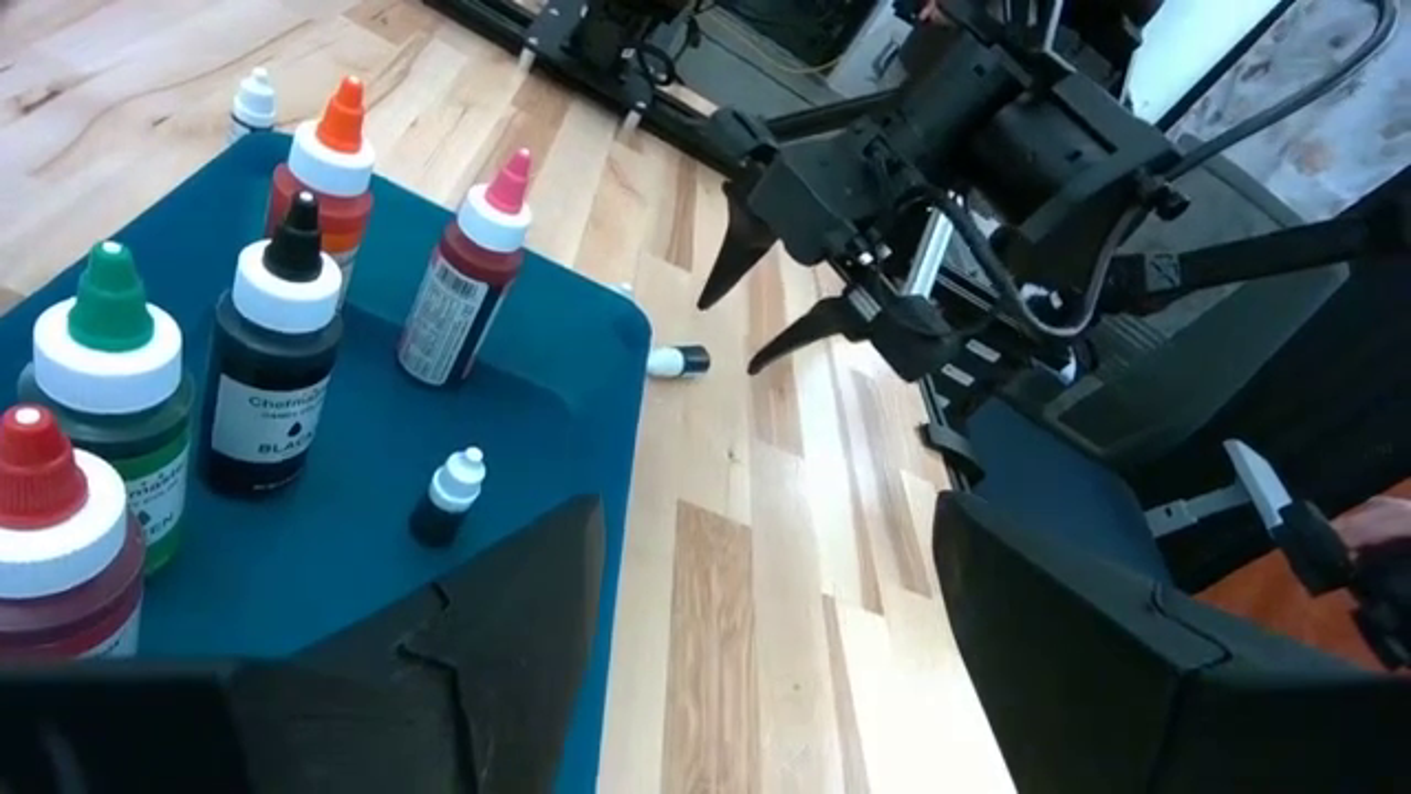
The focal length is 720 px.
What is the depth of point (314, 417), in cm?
24.6
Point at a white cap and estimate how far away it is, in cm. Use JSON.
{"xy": [457, 477], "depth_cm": 26.1}
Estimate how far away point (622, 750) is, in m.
0.27
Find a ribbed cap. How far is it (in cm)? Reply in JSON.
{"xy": [40, 477], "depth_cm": 12.8}
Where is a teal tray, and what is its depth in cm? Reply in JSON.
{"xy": [287, 565], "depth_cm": 25.0}
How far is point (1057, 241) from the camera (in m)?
0.30
